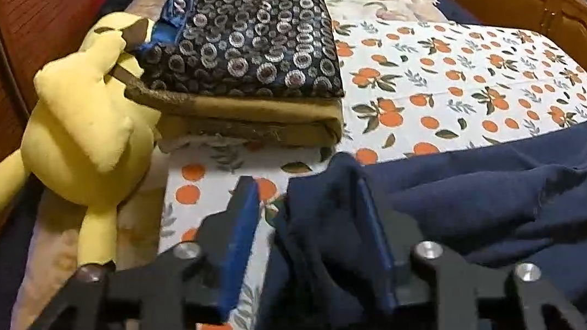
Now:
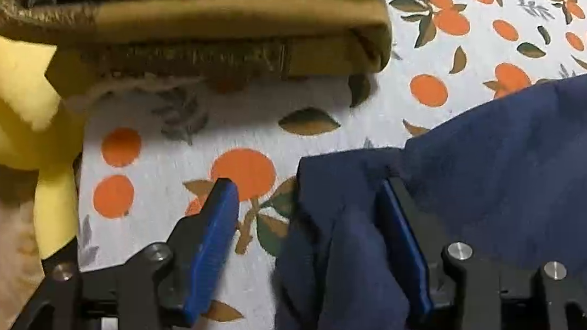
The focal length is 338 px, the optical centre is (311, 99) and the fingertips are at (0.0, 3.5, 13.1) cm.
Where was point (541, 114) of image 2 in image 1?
[432, 167]
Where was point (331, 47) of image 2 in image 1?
[310, 131]
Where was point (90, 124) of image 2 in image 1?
[174, 159]
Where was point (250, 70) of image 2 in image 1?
[268, 139]
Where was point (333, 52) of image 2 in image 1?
[311, 133]
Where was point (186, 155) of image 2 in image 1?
[230, 178]
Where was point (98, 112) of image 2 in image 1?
[179, 153]
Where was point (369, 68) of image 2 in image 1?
[331, 144]
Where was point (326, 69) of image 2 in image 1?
[308, 143]
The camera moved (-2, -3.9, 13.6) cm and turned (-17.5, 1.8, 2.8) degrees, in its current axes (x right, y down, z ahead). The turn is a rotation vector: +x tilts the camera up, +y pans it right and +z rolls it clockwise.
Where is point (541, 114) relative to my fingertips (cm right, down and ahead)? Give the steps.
Same point in image 1: (432, 167)
Lens distortion: too large to triangulate
Estimated depth ≈ 14.2 cm
Right of the camera ≈ 11.6 cm
Down from the camera ≈ 0.8 cm
From the fingertips = (right, down, depth) - fingertips = (11.6, 0.8, 14.2) - (0.0, 3.5, 13.1) = (11.6, -2.7, 1.1) cm
Between the fingers? no
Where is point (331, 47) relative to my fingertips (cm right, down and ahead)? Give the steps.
Same point in image 1: (310, 131)
Lens distortion: small
Without the rotation = (310, 131) rotated by (17.5, -1.8, -2.8) degrees = (298, 27)
Disparity in x = 298 - 331 = -33 px
Pixels from centre = 298 - 311 = -13 px
Depth = (focal length · move right - pixels from centre · move ahead) / disparity = (338 · (-2) - (-13) · 13.6) / (-33) = (-676 - (-176.8)) / (-33) = -499.2 / (-33) = 15.1 cm
Right of the camera = (x - centre x) · depth / focal length = (331 - 311) · 15.1 / 338 = 0.9 cm
Down from the camera = (y - centre y) · depth / focal length = (47 - 99) · 15.1 / 338 = -2.3 cm
From the fingertips = (right, down, depth) - fingertips = (0.9, -2.3, 15.1) - (0.0, 3.5, 13.1) = (0.9, -5.8, 2.0) cm
Between the fingers? no
